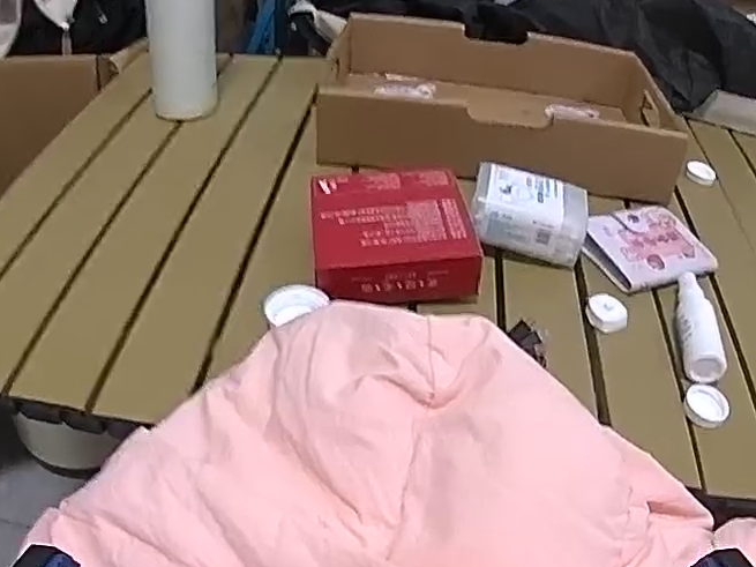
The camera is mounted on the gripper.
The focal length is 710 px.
Question: When adding a border on one side to centre the white flask, which side gets the border, right or left?
Answer: Left

Question: Which side of the white flask would you tap to send it toward the middle of the picture, right or left?
Answer: Left

Question: Moving your eyes upward from the bottom of the picture, which do you hit first: the white pack or the white bottle at column 696, row 329?
Answer: The white bottle

Question: To slide the white bottle at column 696, row 329 away from the centre of the photo, which side of it should I push, left or right?
Answer: Left

Question: If the pink pouch is pushed straight away from the white pack, which way does the pink pouch slide in the image, left or right?
Answer: Right

